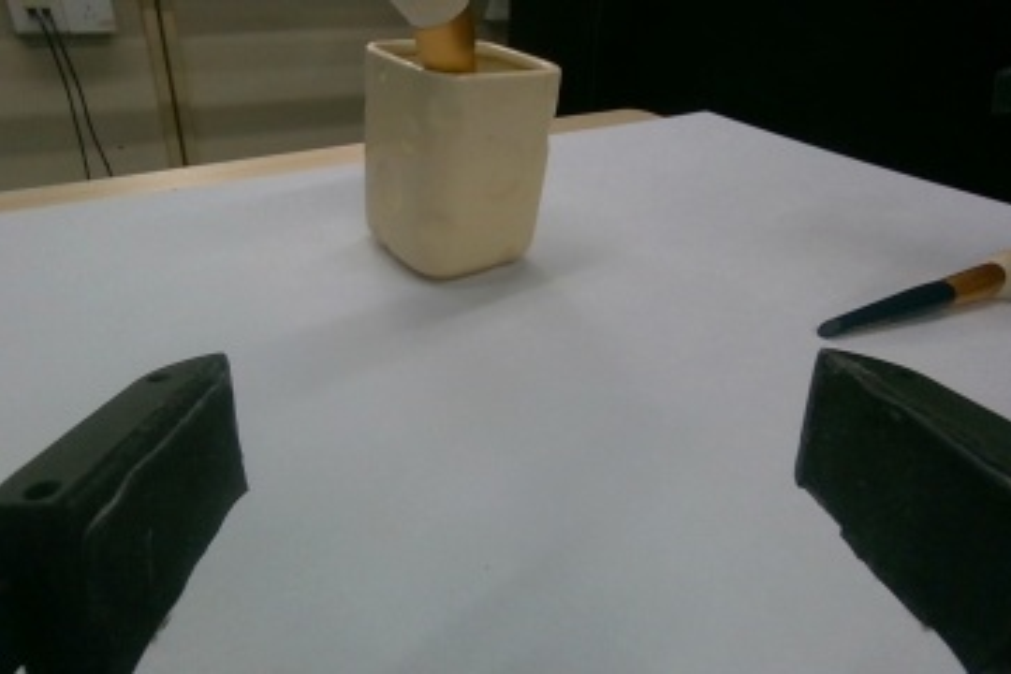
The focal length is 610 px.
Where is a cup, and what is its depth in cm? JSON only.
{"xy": [459, 153], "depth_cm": 28.9}
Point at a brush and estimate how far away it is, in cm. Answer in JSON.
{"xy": [928, 296], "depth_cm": 34.4}
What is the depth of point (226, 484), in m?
0.08
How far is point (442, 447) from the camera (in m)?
0.23
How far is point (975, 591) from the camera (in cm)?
6.2
